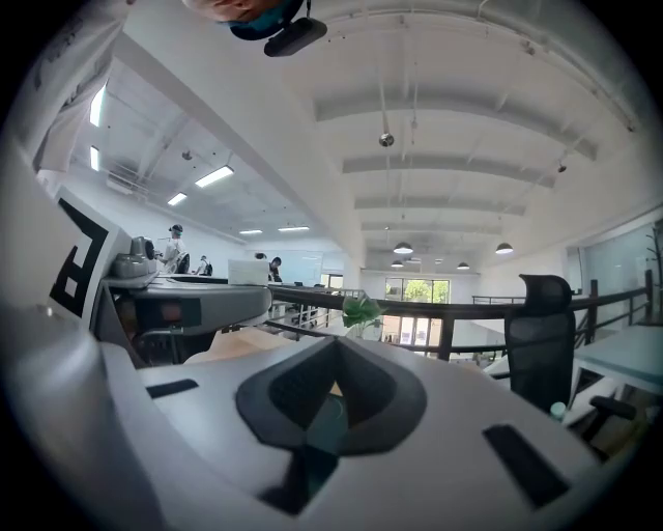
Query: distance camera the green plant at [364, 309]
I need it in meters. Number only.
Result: 0.49
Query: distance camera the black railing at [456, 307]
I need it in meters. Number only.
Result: 0.66
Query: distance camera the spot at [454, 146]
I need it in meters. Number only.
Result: 2.08
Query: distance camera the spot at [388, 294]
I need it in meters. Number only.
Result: 5.88
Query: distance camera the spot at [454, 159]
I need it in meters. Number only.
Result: 2.36
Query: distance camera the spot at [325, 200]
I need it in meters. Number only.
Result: 2.67
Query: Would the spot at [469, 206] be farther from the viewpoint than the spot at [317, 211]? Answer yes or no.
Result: Yes.
